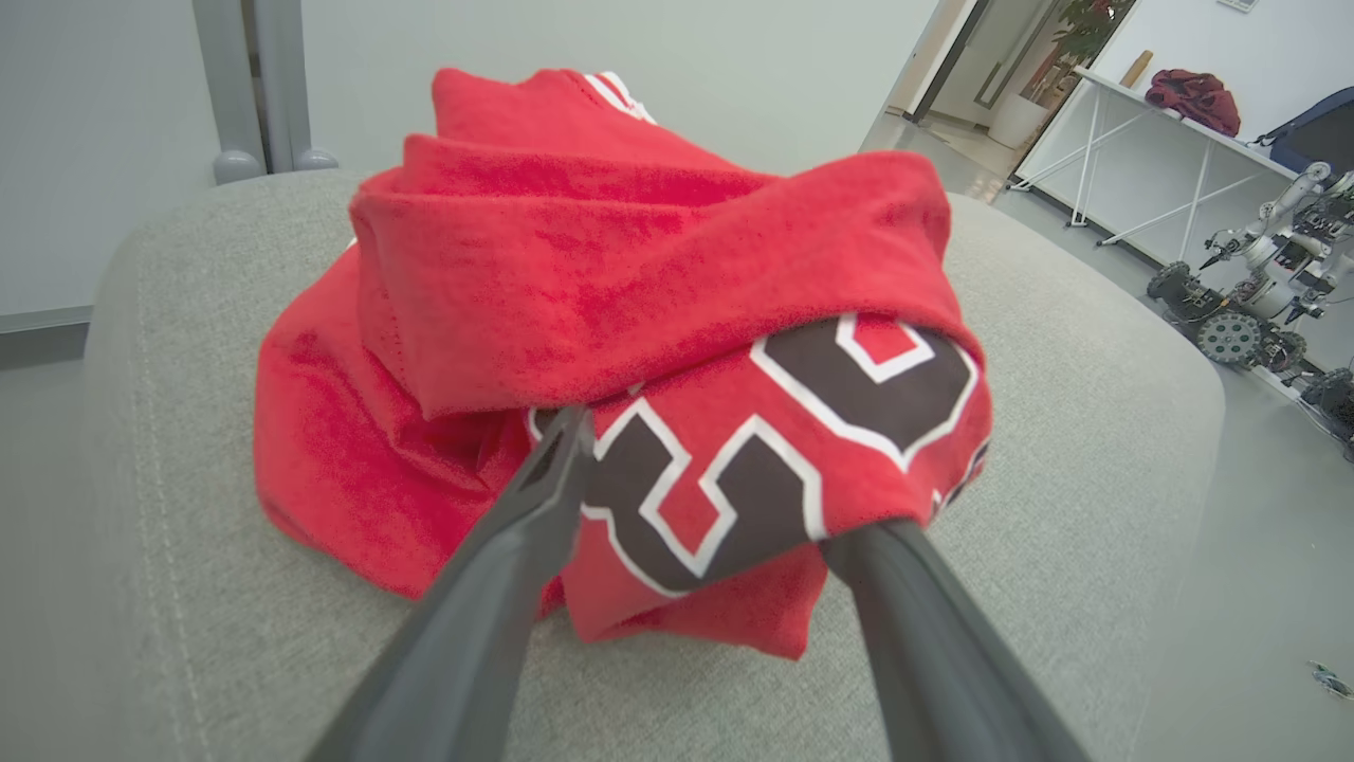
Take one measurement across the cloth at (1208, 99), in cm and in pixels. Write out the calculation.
Actual size ≈ 43.9 cm
Edge pixels: (1153, 77), (1238, 112)
Size in the image = √((1238 - 1153)² + (112 - 77)²) = 92 px
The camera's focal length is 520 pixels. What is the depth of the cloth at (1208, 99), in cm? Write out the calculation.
Depth = focal length · actual size / size in the image = 520 · 43.9 / 92 = 248.1 cm
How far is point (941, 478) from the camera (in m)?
0.092
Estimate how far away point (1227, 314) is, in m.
2.115
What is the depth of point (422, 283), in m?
0.121
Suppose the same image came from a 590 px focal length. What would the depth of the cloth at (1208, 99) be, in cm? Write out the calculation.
Depth = focal length · actual size / size in the image = 590 · 43.9 / 92 = 281.5 cm
